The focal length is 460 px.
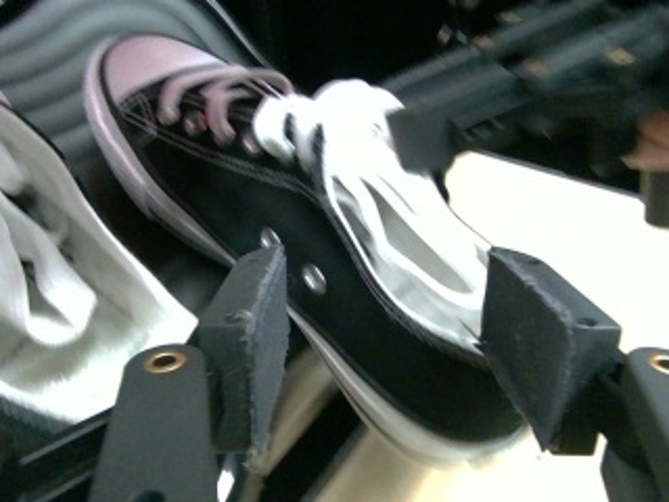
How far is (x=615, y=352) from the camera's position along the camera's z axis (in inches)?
2.71

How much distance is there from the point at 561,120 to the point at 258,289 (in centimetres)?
11.6

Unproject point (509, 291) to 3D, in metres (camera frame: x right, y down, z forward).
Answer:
(0.034, 0.008, 0.088)

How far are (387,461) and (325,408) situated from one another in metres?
0.049

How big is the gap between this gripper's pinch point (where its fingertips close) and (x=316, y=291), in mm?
51

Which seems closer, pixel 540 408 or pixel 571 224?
pixel 540 408

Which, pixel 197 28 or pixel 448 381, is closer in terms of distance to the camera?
pixel 448 381

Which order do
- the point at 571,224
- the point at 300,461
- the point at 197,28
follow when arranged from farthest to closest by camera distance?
1. the point at 571,224
2. the point at 197,28
3. the point at 300,461

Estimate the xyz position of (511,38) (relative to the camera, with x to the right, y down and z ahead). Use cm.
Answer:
(6.7, -8.1, 17.0)

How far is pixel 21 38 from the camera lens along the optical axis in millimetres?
251

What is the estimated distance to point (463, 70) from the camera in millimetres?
164

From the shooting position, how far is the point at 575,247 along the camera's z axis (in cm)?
40.2

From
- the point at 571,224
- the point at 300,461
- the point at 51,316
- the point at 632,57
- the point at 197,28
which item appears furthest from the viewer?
the point at 571,224

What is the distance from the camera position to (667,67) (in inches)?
5.23

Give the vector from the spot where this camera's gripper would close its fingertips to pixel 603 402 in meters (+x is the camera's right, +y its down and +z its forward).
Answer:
(0.029, 0.016, -0.044)

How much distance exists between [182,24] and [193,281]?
7.46 inches

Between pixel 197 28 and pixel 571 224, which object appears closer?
pixel 197 28

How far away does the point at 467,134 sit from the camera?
0.483 ft

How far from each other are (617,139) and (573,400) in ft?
0.408

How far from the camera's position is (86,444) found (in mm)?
64

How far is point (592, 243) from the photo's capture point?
40.4 centimetres

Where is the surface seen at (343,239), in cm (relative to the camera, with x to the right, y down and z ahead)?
(0.3, -0.4, 15.7)

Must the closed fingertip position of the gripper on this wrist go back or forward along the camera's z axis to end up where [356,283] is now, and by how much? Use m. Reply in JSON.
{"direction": "forward", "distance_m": 0.042}

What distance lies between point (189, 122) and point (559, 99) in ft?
0.448

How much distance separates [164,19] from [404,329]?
264 millimetres

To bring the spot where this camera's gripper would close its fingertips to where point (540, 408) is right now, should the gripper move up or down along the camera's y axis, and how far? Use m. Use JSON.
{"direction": "down", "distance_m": 0.020}

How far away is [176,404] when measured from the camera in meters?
0.059
